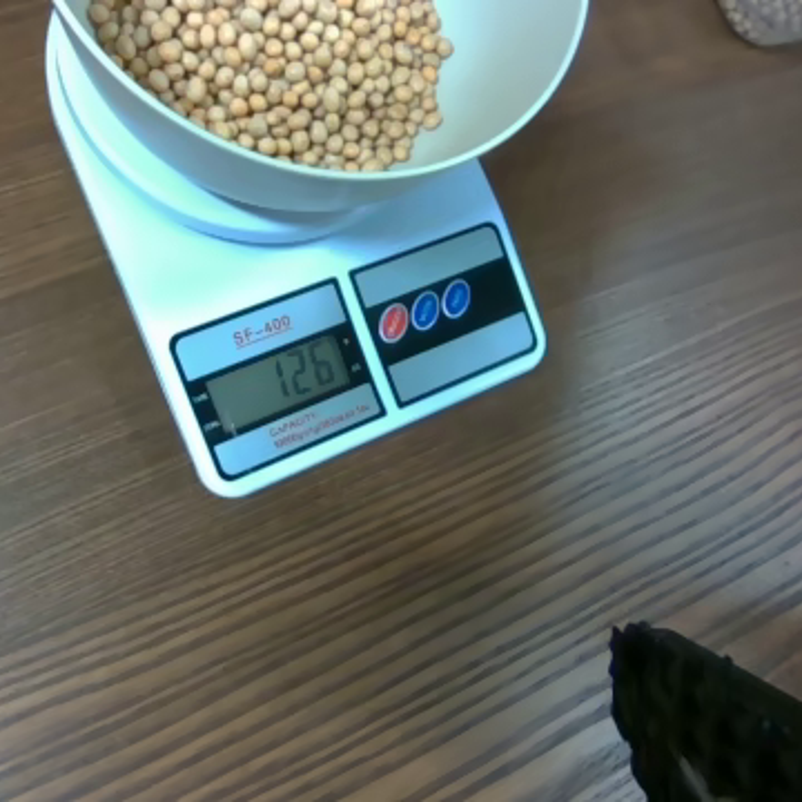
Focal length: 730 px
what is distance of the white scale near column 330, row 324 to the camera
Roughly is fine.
269mm
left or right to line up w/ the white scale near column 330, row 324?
Right
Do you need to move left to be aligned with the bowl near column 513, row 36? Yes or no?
No
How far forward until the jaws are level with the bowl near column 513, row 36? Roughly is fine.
199mm
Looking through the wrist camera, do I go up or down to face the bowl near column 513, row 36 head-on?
Up
